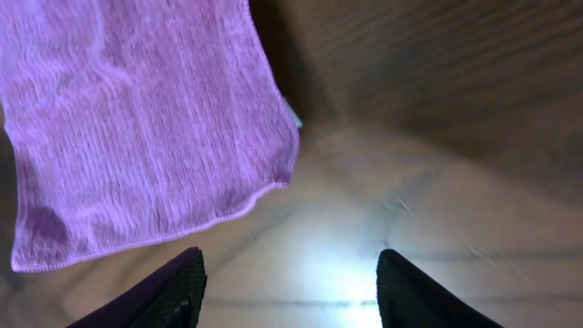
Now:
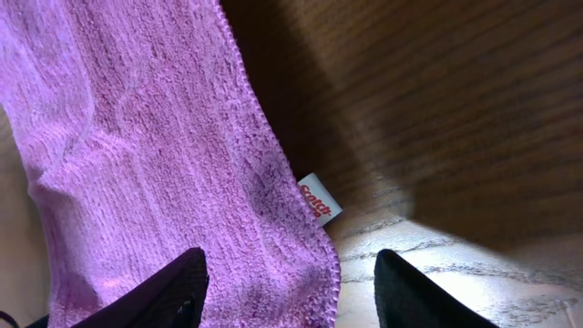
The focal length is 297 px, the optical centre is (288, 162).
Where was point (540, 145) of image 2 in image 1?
[422, 74]
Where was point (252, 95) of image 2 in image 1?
[252, 24]
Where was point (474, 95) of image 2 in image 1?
[389, 43]
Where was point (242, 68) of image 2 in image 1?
[247, 7]
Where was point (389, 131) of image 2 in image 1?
[338, 66]
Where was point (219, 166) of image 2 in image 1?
[212, 93]
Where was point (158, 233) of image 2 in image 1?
[145, 156]
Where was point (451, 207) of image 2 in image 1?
[372, 116]
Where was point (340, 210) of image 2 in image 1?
[301, 124]
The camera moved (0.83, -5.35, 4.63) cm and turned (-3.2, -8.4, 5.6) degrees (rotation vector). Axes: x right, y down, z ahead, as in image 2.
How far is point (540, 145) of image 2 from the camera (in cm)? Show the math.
Match in image 1: (422, 74)
Lens distortion: small
Without the rotation = (422, 74) rotated by (3.2, 8.4, -5.6) degrees = (471, 31)
Disparity in y = 31 - 145 = -114 px
Pixels from centre = 31 - 162 = -131 px
Depth = (focal length * move down - pixels from centre * move ahead) / disparity = (297 * (-5.35) - (-131) * 4.63) / (-114) = (-1588.95 - (-606.53)) / (-114) = -982.42 / (-114) = 8.6 cm
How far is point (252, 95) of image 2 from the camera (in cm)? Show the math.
Match in image 1: (252, 24)
Lens distortion: small
Without the rotation = (252, 24) rotated by (3.2, 8.4, -5.6) degrees = (281, 7)
Disparity in y = 7 - 95 = -88 px
Pixels from centre = 7 - 162 = -155 px
Depth = (focal length * move down - pixels from centre * move ahead) / disparity = (297 * (-5.35) - (-155) * 4.63) / (-88) = (-1588.95 - (-717.65)) / (-88) = -871.3 / (-88) = 9.9 cm
